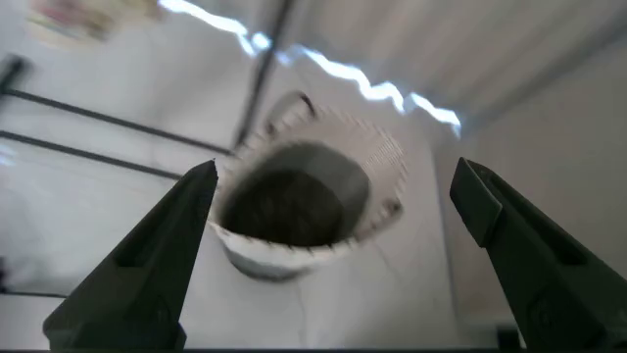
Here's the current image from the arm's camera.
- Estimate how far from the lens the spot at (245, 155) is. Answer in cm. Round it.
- About 67 centimeters.
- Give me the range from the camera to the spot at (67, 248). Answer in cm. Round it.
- About 84 centimeters.
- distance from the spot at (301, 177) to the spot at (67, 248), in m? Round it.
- About 0.68 meters.
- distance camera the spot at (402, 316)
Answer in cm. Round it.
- About 112 centimeters.
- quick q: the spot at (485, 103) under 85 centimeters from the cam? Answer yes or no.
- No.
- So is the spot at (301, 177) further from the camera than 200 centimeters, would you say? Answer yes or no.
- No.
